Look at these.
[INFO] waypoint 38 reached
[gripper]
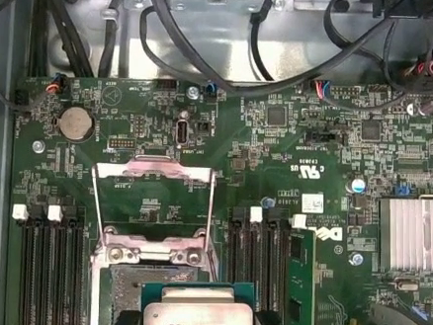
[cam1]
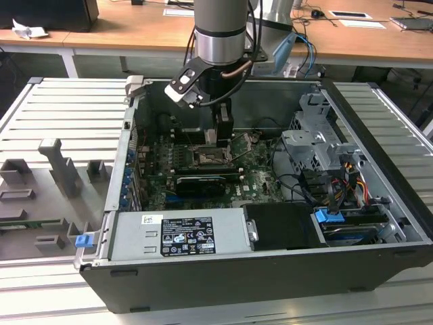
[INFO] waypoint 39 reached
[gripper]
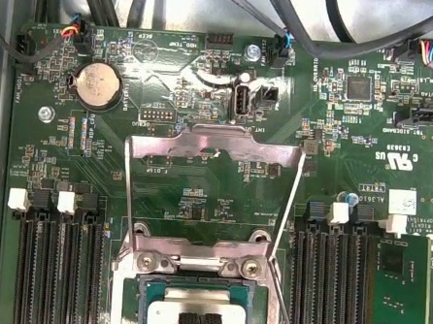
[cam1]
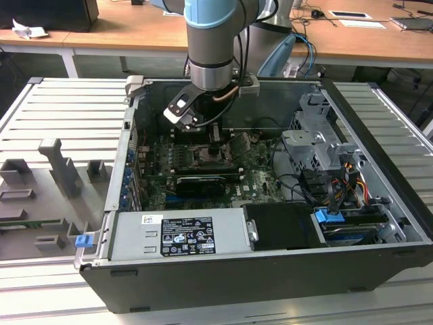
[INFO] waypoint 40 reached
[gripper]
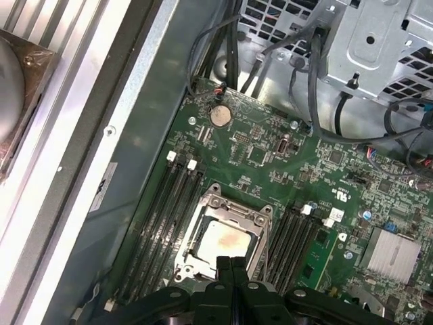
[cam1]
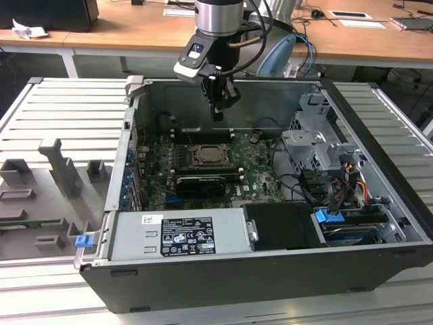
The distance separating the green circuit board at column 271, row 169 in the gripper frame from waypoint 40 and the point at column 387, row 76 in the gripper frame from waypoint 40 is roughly 12.3cm.
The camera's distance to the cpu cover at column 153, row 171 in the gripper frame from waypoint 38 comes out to 23.7cm.
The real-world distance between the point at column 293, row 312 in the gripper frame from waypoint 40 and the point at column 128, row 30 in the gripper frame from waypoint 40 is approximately 13.5cm.
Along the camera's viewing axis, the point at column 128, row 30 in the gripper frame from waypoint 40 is 11.3cm out.
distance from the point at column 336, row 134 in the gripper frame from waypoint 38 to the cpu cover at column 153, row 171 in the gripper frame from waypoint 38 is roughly 11.3cm
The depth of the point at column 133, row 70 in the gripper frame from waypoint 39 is 18.1cm.
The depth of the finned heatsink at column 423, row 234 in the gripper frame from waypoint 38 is 23.6cm.
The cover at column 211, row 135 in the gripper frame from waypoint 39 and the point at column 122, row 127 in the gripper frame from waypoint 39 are 6.7cm apart.
